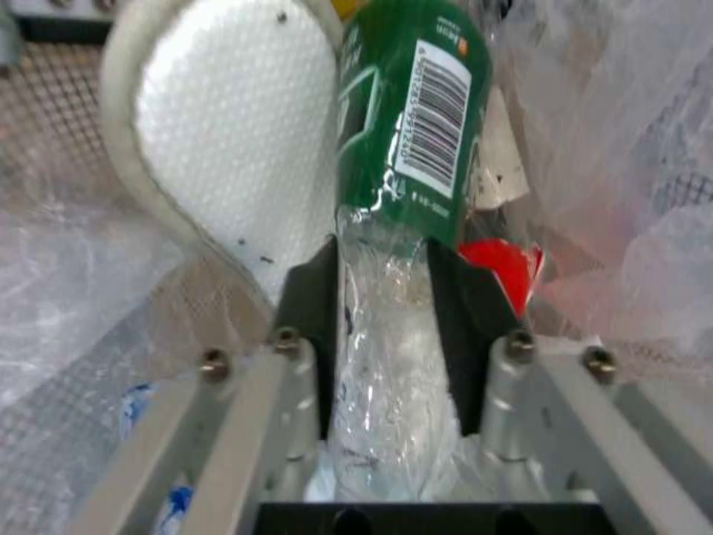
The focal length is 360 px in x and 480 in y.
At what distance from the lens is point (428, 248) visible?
0.394ft

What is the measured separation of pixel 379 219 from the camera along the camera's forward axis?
0.393 feet

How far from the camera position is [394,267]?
12.0 cm

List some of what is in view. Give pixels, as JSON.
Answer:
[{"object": "white slipper", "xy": [231, 141]}, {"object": "red cup", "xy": [500, 271]}, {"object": "green-labelled bottle", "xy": [405, 126]}]
